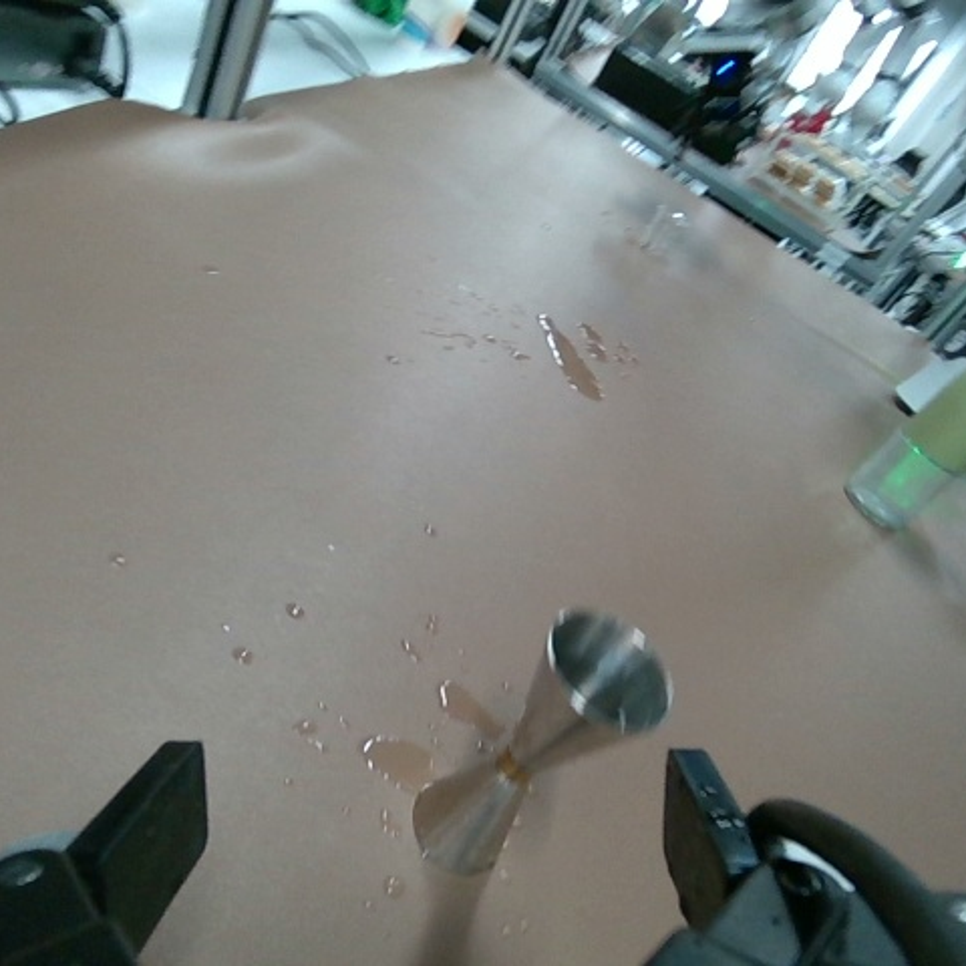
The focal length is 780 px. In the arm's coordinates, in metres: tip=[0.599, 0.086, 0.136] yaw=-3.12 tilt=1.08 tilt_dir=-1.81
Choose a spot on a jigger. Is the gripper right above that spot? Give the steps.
Jigger: at (602, 689)
Spot straight below the gripper: below the picture
Gap right in the picture ≈ 0.073 m
Gap up in the picture ≈ 0.077 m
Picture right, in the arm's axes = (cos(yaw), sin(yaw)) = (cos(-3.12), sin(-3.12)) = (-1.000, -0.022)
Picture up, in the arm's axes = (-sin(yaw), cos(yaw)) = (0.022, -1.000)
Move = gap right × picture right + gap up × picture up = 0.073 × (-1.000, -0.022) + 0.077 × (0.022, -1.000) = (-0.071, -0.079) m
New position = tip + move = (0.599, 0.086) + (-0.071, -0.079) = (0.528, 0.007) m
Distance to move = √((-0.071)² + (-0.079)²) = 0.106 m
Lined up (within 0.02 m)? 0.106 ≥ 0.02, so no
